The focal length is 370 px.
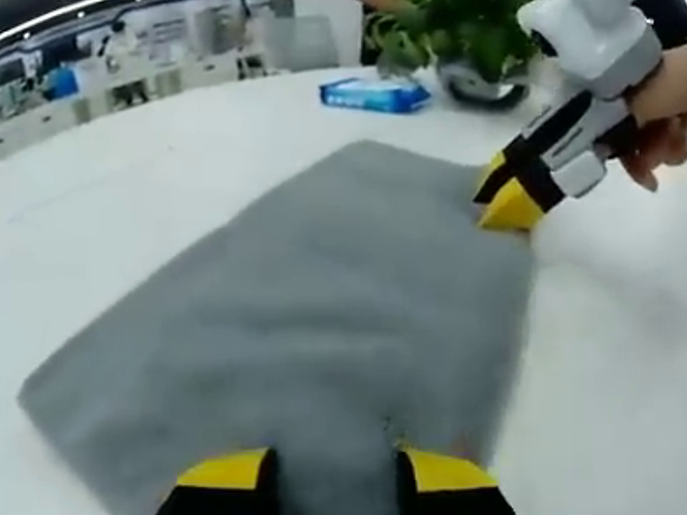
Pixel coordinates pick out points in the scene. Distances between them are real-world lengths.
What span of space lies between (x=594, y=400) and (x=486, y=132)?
444mm

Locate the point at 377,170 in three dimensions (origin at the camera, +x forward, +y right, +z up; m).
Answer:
(0.305, 0.029, 0.073)

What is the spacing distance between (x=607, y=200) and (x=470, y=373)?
31.6 centimetres

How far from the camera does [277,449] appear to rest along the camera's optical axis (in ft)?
0.376

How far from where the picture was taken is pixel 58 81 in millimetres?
2065

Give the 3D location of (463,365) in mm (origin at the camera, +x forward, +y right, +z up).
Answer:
(149, 52, -45)

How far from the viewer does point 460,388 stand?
0.140m

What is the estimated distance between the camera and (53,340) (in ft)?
0.555

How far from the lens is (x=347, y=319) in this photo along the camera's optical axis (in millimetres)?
164

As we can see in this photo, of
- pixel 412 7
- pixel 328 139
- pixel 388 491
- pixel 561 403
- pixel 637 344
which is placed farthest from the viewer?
pixel 412 7

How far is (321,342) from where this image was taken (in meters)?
0.154

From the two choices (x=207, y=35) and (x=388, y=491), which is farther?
(x=207, y=35)

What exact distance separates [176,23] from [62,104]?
3.682 m

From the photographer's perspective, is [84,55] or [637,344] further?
[84,55]

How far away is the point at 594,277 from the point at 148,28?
6.150m

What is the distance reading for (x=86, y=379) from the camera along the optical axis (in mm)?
135

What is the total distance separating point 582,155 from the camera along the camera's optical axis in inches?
7.01

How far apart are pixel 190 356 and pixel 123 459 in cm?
5.4

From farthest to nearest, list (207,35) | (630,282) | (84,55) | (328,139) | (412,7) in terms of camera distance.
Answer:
(84,55) → (207,35) → (412,7) → (328,139) → (630,282)

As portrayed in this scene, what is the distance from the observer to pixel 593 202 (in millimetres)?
318

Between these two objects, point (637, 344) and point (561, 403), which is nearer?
point (561, 403)

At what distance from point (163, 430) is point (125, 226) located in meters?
0.217

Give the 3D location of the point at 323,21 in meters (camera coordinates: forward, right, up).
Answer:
(2.214, -0.123, 1.650)
